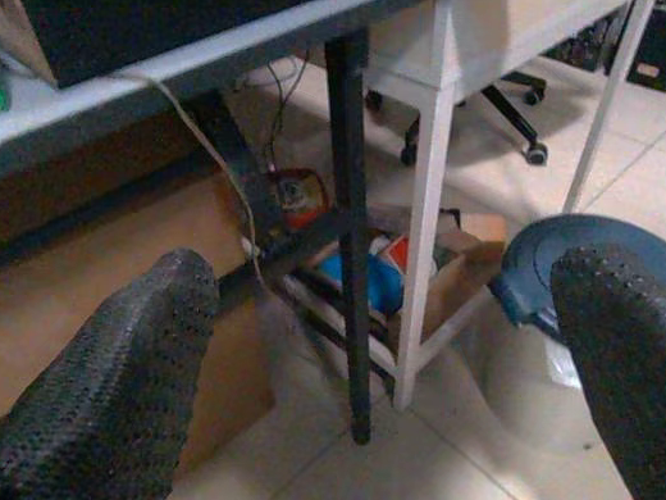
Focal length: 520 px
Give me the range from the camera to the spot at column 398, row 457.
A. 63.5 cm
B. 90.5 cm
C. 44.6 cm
B.
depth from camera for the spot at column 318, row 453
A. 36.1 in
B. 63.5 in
A.
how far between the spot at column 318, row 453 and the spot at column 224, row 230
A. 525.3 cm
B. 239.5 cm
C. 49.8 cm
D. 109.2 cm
C.
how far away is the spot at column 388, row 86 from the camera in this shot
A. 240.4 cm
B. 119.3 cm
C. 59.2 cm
C.
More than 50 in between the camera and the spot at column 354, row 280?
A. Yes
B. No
B.
